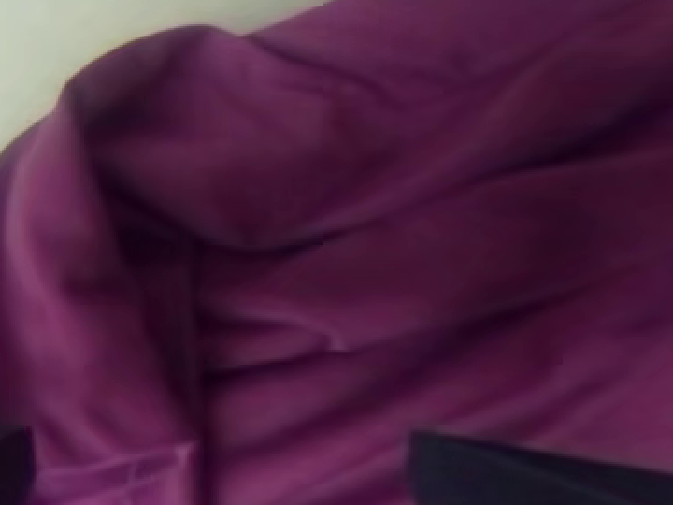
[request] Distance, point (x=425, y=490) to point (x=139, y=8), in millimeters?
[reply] 268 millimeters
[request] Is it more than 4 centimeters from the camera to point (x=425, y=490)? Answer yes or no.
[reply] yes
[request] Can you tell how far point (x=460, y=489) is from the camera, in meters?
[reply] 0.092 meters
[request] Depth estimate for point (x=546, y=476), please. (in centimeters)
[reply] 7.2 centimeters
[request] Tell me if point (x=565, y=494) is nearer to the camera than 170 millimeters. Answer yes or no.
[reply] yes
